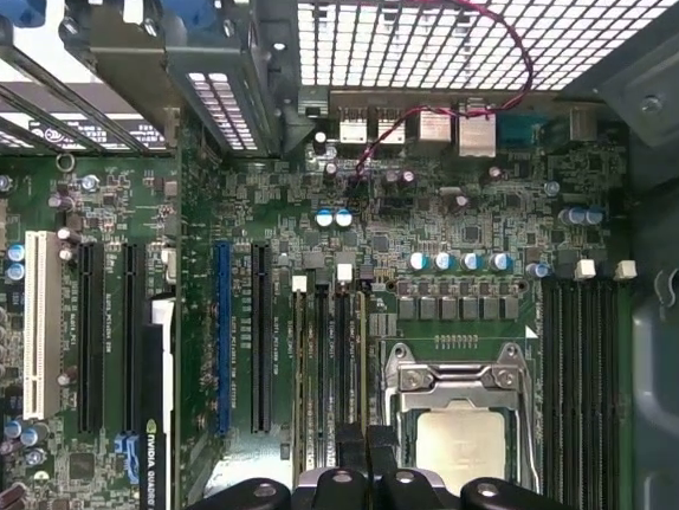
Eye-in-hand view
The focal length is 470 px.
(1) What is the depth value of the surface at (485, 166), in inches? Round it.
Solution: It's about 9 in away.
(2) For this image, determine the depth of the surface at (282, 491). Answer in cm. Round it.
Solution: Roughly 11 cm.
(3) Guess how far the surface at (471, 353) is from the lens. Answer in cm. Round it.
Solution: Maybe 23 cm.
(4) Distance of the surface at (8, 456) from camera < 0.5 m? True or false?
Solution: true
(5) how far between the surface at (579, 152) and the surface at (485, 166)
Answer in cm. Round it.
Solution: That's roughly 5 cm.
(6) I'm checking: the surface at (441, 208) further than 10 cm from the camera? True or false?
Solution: true
